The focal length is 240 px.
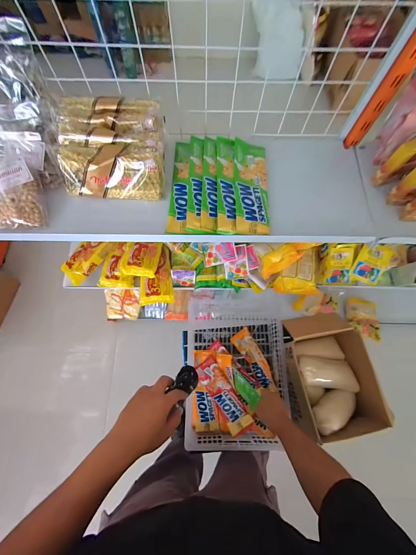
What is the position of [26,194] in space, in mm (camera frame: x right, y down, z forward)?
(-380, -173, 506)

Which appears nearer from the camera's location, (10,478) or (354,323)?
(354,323)

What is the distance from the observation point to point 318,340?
833 millimetres

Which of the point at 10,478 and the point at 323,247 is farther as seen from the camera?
the point at 10,478

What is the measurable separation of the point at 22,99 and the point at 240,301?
3.353ft

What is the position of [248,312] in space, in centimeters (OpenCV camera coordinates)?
(20.2, 17.6, 121.0)

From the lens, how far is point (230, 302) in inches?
48.09

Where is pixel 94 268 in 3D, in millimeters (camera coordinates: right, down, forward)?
(-381, -32, 810)

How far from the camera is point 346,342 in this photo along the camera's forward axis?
753 millimetres

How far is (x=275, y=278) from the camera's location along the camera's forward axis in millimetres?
833

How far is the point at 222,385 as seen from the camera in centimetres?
81.7

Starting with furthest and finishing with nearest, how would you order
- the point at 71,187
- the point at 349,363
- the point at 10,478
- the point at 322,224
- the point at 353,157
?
the point at 10,478
the point at 349,363
the point at 322,224
the point at 353,157
the point at 71,187

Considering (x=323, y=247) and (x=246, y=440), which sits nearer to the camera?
(x=246, y=440)

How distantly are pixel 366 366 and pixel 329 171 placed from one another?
559 mm

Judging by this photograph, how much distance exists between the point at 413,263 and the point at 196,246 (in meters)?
0.709

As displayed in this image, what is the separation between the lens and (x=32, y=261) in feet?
5.217

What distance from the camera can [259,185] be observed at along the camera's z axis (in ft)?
1.802

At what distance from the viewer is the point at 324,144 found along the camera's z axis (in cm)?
64.2

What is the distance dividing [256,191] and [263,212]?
54 mm

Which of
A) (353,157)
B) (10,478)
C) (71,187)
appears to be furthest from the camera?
(10,478)

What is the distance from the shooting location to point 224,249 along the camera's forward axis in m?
0.778

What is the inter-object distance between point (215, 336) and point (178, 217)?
534 millimetres

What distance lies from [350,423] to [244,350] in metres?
0.369
